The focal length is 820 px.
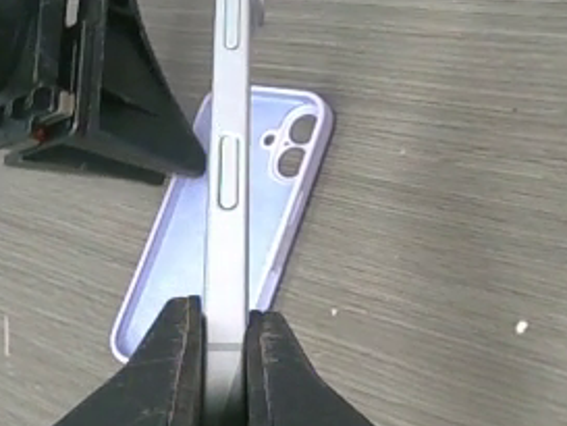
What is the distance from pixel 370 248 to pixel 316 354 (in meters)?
0.052

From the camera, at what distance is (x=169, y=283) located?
0.402m

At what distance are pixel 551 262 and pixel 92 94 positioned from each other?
7.70 inches

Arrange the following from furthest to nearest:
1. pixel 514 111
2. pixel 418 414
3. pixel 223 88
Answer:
pixel 514 111 > pixel 418 414 > pixel 223 88

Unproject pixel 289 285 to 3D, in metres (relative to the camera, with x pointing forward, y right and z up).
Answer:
(0.373, 0.002, -0.033)

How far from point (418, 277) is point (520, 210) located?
0.049 meters

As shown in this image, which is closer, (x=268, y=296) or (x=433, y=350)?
(x=433, y=350)

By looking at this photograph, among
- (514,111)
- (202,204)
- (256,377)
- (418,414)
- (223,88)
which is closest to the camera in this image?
(256,377)

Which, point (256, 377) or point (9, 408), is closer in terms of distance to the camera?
point (256, 377)

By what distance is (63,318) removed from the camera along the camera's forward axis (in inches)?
16.96

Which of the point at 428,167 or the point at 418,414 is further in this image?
the point at 428,167

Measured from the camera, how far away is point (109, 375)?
40.4cm

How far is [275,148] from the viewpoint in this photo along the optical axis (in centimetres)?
40.0

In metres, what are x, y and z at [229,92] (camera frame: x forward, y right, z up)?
(0.156, -0.010, 0.023)

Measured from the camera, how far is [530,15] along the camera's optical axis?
36.2 centimetres

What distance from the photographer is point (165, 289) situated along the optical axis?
0.401m

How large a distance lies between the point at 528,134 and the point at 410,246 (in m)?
0.067

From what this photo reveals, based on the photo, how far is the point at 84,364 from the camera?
413 mm

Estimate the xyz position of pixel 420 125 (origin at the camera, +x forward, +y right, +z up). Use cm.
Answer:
(36.9, 6.1, 3.9)

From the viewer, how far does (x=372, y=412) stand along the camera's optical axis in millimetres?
334

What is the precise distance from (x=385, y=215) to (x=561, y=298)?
8.4 cm

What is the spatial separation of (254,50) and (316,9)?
39mm

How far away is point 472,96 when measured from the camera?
36.2 cm
